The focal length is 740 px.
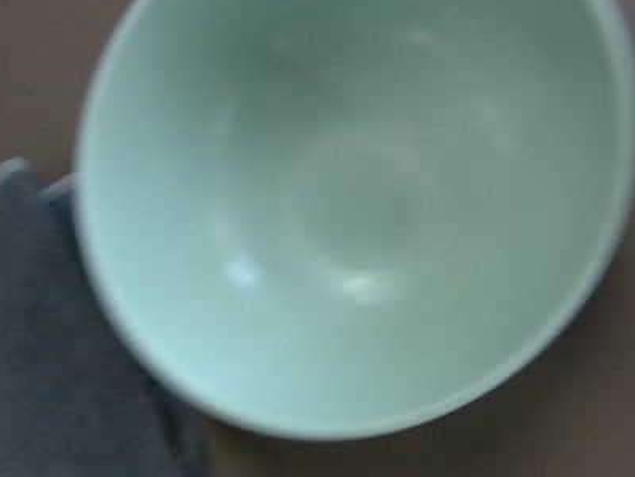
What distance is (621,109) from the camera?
0.619 ft

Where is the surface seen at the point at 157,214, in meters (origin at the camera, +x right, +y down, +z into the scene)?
(-0.049, -0.007, 0.224)

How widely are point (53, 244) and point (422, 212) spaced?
5.08 inches

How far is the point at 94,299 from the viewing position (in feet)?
0.831

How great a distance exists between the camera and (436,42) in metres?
0.226

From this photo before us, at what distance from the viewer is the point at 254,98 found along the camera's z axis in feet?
0.780

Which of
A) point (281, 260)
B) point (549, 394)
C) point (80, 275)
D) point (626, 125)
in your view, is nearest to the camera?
point (626, 125)

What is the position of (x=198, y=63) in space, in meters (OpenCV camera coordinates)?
(-0.037, -0.054, 0.229)

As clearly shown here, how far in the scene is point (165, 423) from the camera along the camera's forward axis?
0.241 metres

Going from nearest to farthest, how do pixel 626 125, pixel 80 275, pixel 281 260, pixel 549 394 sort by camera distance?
pixel 626 125 < pixel 549 394 < pixel 281 260 < pixel 80 275

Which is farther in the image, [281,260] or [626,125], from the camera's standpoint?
[281,260]

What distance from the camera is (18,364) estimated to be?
10.08 inches

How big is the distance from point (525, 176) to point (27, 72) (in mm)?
191

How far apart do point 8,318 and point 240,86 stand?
0.115 m

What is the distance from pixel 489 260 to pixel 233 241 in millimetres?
79

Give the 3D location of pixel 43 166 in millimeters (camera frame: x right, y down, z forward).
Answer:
(-102, -27, 276)

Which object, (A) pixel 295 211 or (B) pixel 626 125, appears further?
(A) pixel 295 211

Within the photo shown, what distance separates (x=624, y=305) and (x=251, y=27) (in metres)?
0.139

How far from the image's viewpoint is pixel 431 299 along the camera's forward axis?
22.1 centimetres

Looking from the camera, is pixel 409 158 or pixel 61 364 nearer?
pixel 409 158

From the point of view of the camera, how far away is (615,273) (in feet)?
0.701

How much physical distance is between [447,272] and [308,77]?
76 millimetres

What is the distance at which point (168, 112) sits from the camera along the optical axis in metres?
0.228
